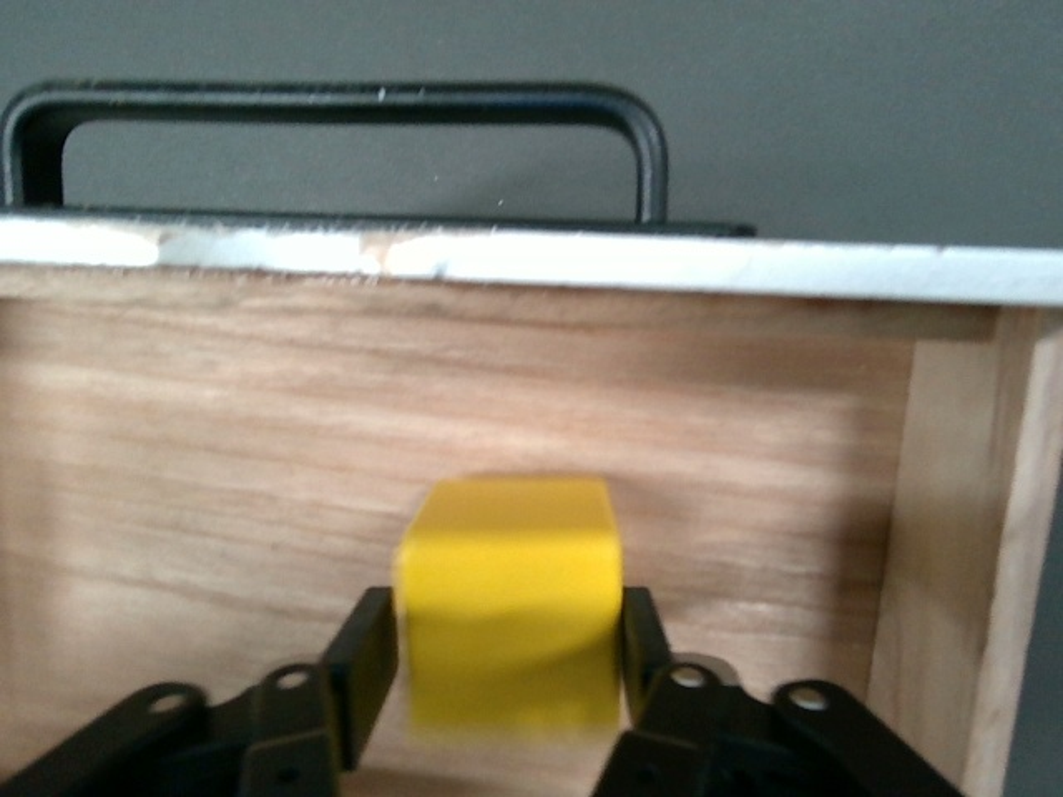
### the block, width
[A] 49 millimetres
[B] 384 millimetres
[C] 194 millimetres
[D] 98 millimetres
[A]

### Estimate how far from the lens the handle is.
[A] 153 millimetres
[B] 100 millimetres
[A]

